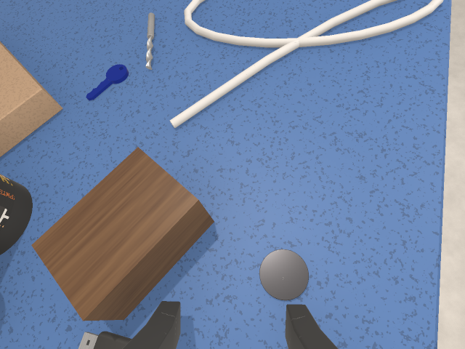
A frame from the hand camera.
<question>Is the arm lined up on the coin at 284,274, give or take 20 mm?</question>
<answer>No.</answer>
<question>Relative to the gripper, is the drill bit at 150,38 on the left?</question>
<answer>Yes.</answer>
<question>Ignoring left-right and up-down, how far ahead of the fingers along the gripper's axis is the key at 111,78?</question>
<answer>111 mm in the pointing direction.</answer>
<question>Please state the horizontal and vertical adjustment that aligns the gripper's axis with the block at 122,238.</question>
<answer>52 mm left and 38 mm up to line up with the block at 122,238.</answer>
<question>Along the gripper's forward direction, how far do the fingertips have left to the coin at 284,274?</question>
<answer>Approx. 15 mm.</answer>
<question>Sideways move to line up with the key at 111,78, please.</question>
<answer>That's 100 mm left.</answer>
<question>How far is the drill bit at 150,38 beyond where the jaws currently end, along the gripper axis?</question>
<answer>128 mm more.</answer>
